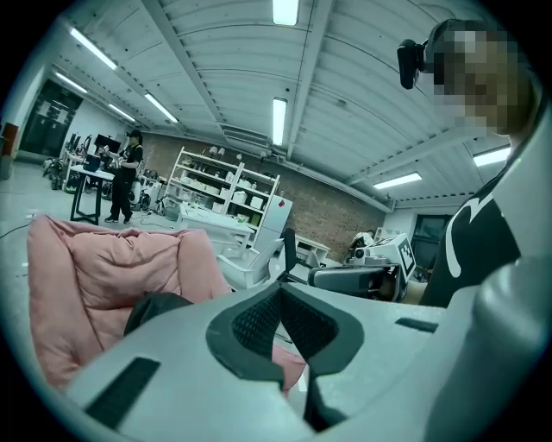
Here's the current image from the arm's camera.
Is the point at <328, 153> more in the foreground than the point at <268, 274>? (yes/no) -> No.
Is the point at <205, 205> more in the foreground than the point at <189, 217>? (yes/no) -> No.
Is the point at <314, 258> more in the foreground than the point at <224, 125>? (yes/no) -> Yes.
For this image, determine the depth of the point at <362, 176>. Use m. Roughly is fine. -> 2.9 m.
